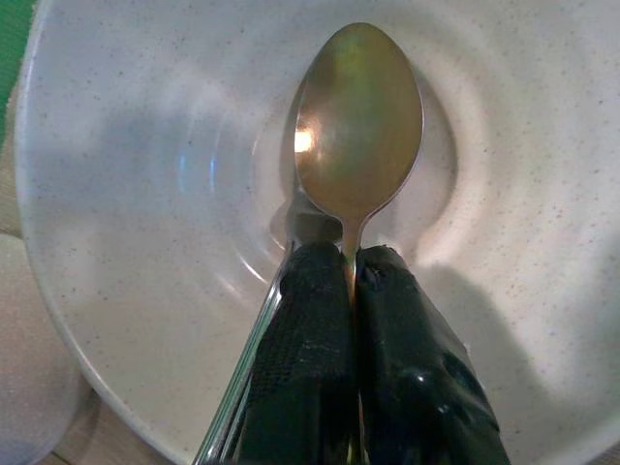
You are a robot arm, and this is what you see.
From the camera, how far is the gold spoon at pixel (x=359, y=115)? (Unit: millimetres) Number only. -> 115
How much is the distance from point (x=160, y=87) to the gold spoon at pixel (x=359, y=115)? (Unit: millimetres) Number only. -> 64
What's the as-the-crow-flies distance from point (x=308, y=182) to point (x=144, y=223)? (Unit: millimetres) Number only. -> 58
